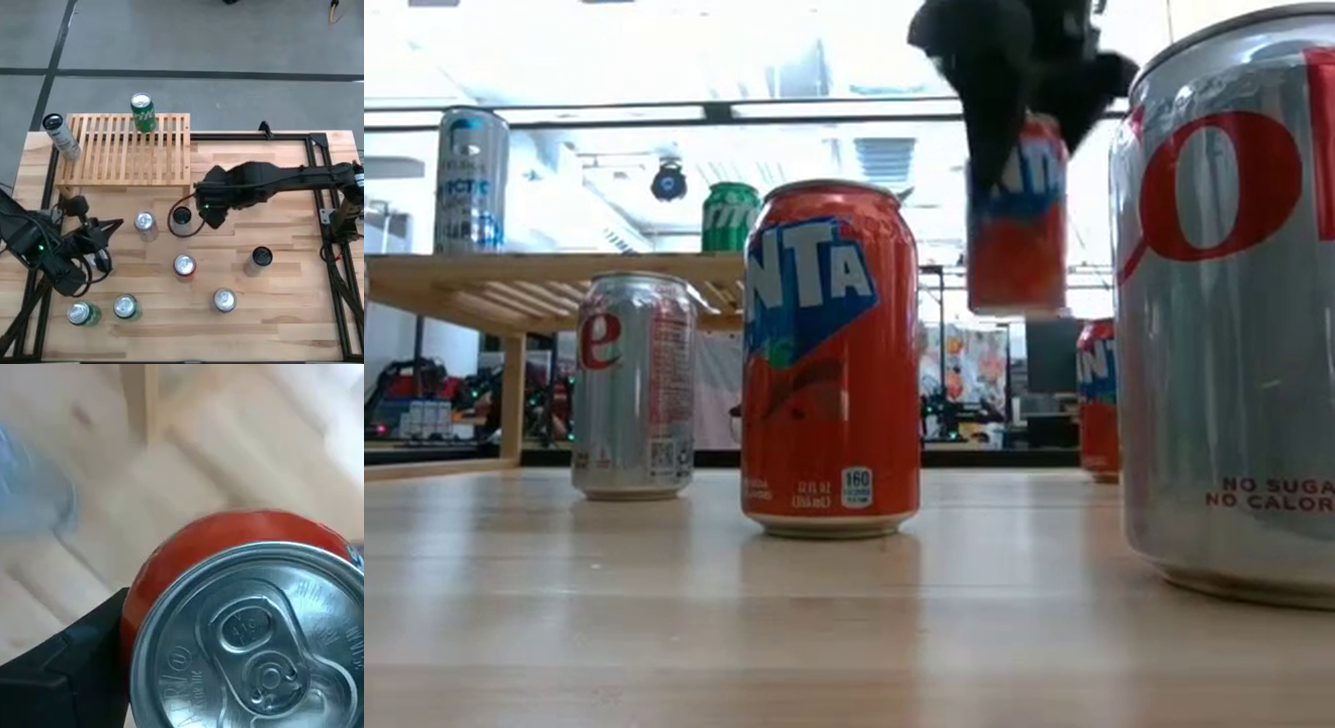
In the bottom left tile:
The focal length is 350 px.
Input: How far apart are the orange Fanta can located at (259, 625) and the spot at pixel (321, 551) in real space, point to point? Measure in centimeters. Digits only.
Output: 1.9
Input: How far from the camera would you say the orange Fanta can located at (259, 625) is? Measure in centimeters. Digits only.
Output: 6.7
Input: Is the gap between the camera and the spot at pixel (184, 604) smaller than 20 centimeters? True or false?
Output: True
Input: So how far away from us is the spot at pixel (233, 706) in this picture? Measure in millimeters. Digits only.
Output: 68
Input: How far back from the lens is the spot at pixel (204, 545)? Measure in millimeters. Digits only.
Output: 70
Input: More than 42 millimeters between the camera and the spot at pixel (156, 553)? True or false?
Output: True
